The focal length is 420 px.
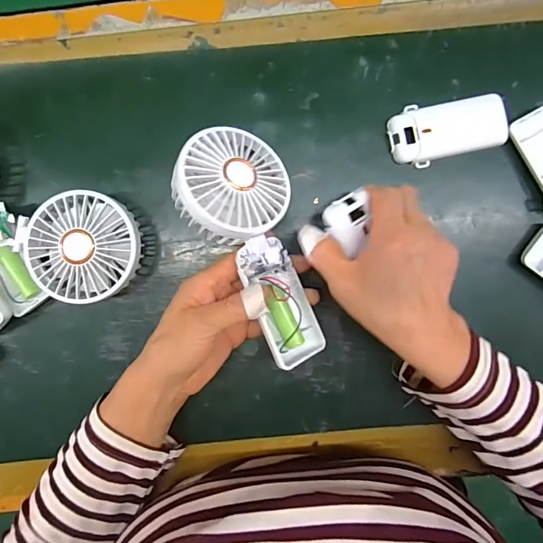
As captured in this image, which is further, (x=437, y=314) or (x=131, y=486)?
(x=131, y=486)

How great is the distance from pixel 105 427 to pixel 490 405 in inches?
10.22

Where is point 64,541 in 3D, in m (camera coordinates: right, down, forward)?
(-0.146, 0.187, 0.299)

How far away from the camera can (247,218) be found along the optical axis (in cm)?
29.2

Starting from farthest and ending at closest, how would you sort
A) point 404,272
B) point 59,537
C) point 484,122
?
point 484,122, point 59,537, point 404,272

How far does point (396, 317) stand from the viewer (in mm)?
275

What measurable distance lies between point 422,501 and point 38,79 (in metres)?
0.436

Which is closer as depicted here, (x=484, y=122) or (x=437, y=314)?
(x=437, y=314)

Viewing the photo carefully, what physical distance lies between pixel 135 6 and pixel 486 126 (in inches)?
12.38

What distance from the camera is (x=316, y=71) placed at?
1.138 feet

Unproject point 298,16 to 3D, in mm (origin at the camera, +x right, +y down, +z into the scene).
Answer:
(21, -219, 342)

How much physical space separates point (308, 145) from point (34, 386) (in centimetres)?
31.8

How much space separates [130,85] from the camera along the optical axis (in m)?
0.346

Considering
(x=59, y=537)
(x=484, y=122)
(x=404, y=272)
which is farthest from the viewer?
(x=484, y=122)

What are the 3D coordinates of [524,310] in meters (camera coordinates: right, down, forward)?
(0.211, 0.030, 0.364)

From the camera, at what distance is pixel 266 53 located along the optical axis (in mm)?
346

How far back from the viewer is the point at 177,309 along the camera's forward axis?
290mm

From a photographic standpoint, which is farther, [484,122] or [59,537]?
[484,122]

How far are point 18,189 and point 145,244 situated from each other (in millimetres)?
127

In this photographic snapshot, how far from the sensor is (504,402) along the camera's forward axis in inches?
11.03

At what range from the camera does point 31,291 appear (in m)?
0.344

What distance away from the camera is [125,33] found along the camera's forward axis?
34.1 centimetres

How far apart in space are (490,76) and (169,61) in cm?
27.5
